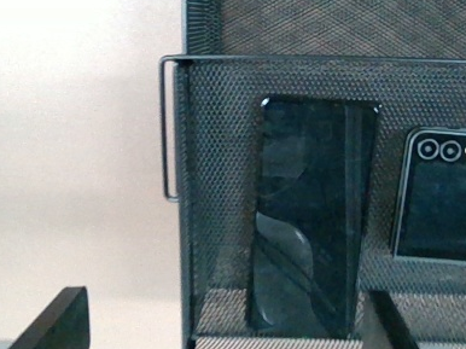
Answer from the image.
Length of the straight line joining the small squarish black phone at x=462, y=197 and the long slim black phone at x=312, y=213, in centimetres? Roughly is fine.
I get 9 centimetres.
